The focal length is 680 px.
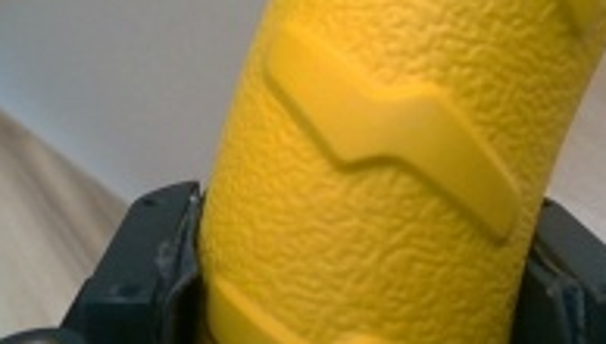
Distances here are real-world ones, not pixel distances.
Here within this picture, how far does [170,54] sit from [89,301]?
5.21 inches

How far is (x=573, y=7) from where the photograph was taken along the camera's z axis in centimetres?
6.6

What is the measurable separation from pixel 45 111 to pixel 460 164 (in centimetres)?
15.5

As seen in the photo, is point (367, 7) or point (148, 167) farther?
point (148, 167)

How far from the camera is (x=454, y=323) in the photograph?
0.226 feet

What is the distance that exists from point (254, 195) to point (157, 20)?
0.126 metres

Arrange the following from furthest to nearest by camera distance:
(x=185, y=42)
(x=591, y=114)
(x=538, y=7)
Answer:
(x=591, y=114) > (x=185, y=42) > (x=538, y=7)

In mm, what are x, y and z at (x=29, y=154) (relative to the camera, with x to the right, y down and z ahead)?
(-142, -9, 350)

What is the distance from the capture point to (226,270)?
74mm

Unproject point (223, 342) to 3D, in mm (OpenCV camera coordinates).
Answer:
(-9, 19, 74)

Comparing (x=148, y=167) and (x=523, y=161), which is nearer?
(x=523, y=161)

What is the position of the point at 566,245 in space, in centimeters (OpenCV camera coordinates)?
(3.2, 0.9, 8.2)

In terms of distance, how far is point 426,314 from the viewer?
6.8cm

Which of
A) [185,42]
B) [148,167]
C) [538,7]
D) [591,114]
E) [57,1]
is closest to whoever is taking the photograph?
[538,7]

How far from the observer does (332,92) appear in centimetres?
6.7

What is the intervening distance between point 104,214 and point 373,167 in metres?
0.262

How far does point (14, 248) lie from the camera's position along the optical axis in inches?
12.57

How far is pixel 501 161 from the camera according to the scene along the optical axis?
67mm

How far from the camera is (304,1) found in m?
0.070

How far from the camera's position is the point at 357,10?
0.217ft
